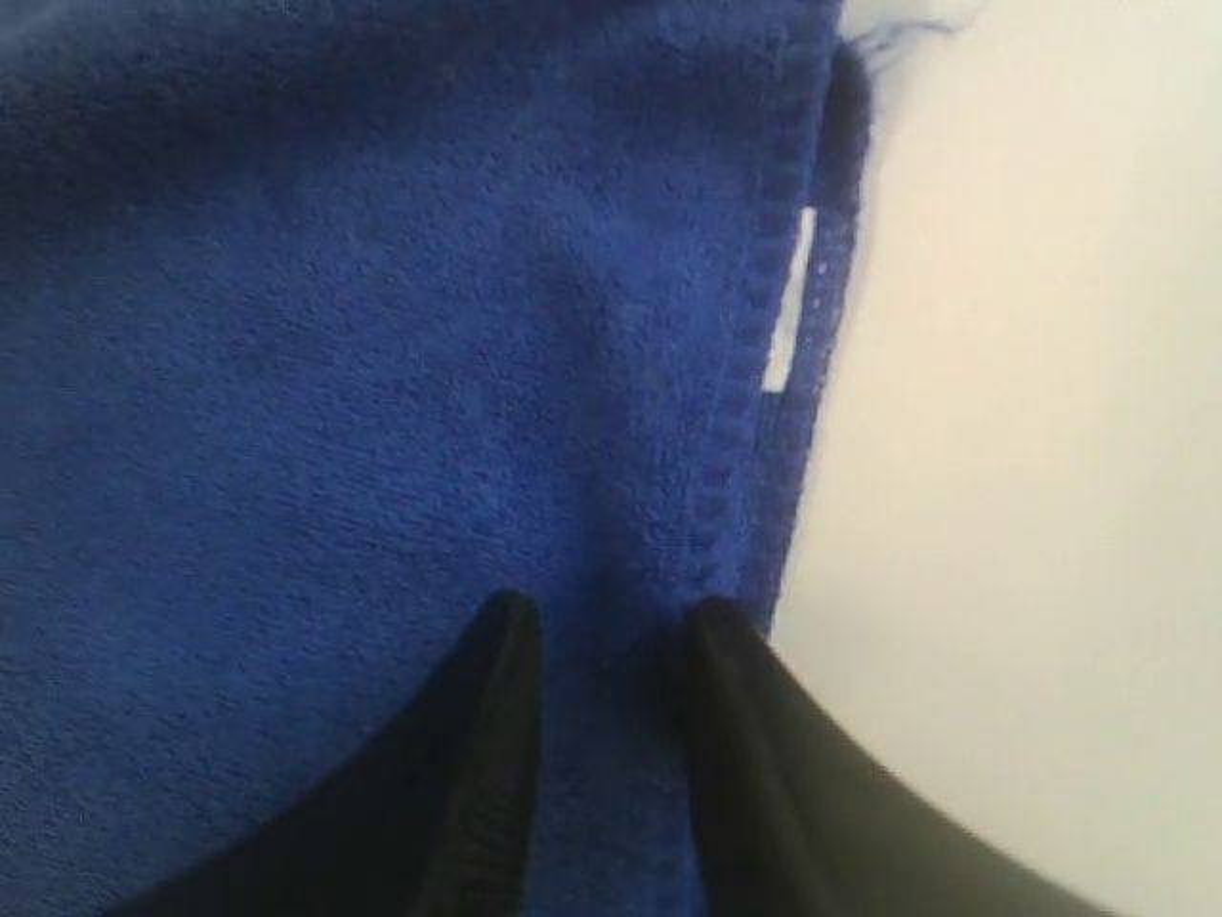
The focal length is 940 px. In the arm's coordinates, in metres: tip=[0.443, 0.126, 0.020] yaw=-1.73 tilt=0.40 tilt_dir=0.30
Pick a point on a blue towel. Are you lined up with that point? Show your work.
Blue towel: pixel (392, 291)
Spot straight below the gripper: (616, 646)
Offset right in the image ≈ -0.035 m
Offset up in the image ≈ 0.049 m
Image right, in the arm's axes = (cos(yaw), sin(yaw)) = (cos(-1.73), sin(-1.73)) = (-0.159, -0.987)
Image up, in the arm's axes = (-sin(yaw), cos(yaw)) = (0.987, -0.159)
Move = offset right × image right + offset up × image up = -0.035 × (-0.159, -0.987) + 0.049 × (0.987, -0.159) = (0.054, 0.027) m
Target = tip + move = (0.443, 0.126) + (0.054, 0.027) = (0.497, 0.153) m
Length of the move = √(0.054² + 0.027²) = 0.060 m
Lined up (within 0.02 m)? 0.060 ≥ 0.02, so no
